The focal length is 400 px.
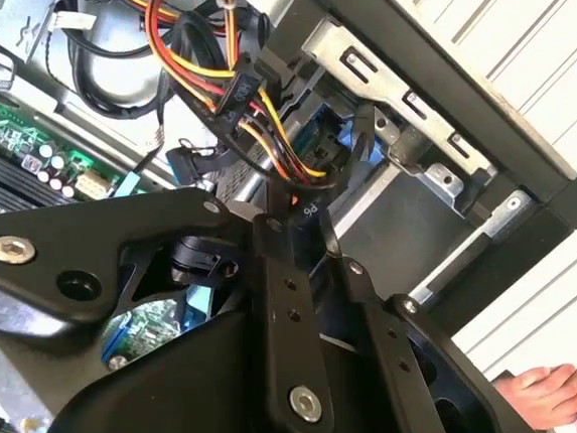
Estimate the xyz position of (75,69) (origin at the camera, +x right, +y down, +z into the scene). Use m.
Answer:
(-0.141, -0.097, 0.258)

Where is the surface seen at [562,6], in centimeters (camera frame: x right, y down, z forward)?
(18.9, -14.5, 28.0)

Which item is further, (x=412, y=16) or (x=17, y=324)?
(x=412, y=16)

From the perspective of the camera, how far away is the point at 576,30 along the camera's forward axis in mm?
288

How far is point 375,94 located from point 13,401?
0.386ft

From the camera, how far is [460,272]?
16.0 centimetres

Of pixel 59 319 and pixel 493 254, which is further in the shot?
pixel 493 254

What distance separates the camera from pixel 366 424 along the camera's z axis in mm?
73

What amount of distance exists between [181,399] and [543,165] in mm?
137

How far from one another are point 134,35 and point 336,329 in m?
0.242

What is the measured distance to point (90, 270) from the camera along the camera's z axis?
7.0 centimetres

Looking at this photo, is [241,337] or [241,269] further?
[241,269]

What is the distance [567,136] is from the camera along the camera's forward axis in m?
0.323

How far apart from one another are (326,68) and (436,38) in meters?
0.033

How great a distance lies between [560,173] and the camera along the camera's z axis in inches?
5.51

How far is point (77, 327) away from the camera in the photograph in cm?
6.2

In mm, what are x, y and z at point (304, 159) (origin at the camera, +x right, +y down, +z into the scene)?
(6, -22, 152)

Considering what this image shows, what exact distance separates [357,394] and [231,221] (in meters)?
0.058

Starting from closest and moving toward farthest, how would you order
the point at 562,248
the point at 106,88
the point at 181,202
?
the point at 181,202, the point at 106,88, the point at 562,248

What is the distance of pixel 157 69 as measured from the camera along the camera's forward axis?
0.269 m

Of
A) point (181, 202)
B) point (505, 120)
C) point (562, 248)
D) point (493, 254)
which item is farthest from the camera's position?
point (562, 248)

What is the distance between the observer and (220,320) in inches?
3.25
